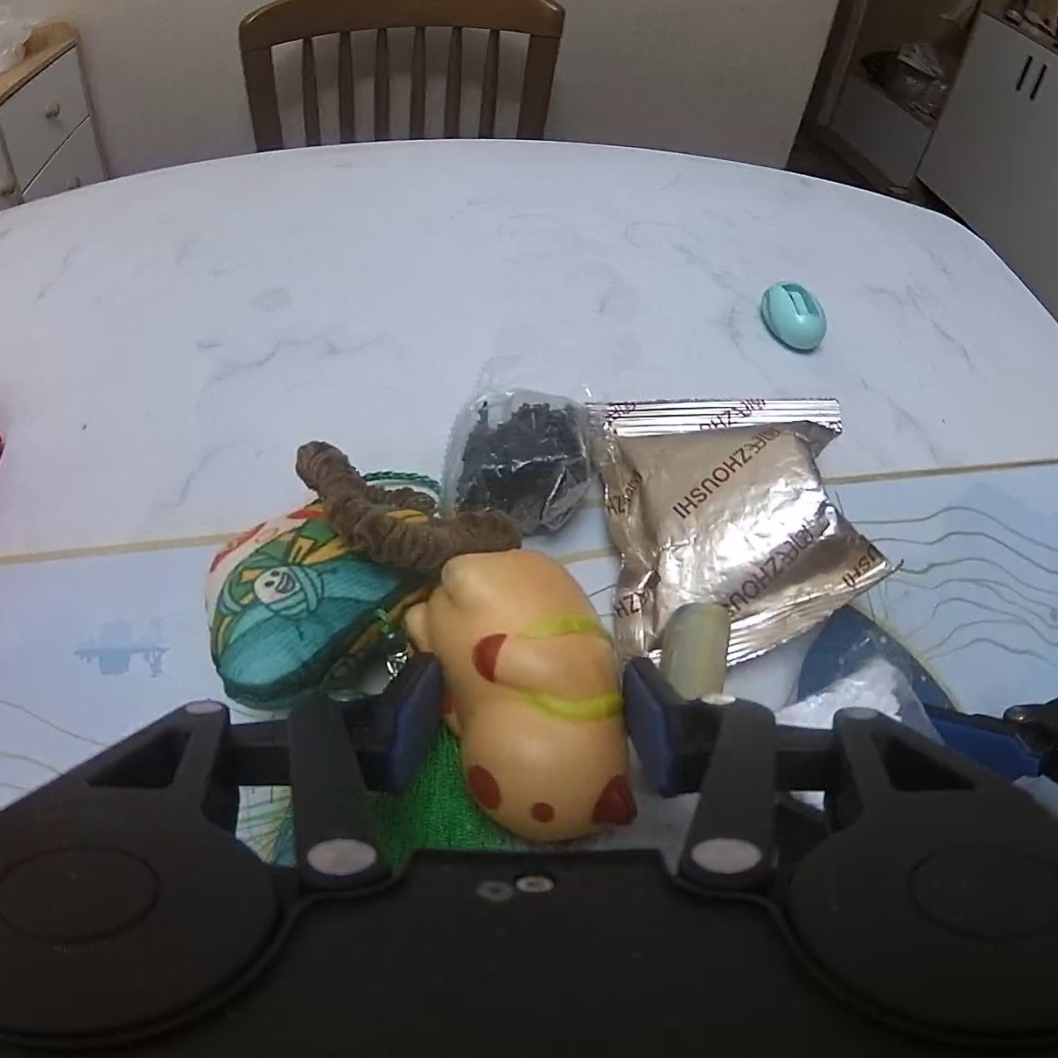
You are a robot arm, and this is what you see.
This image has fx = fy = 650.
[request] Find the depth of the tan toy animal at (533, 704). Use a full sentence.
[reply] The estimated depth of the tan toy animal at (533, 704) from the camera is 14.2 centimeters.
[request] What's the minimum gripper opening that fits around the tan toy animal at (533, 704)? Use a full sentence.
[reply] The width of the tan toy animal at (533, 704) is 4.4 centimeters.
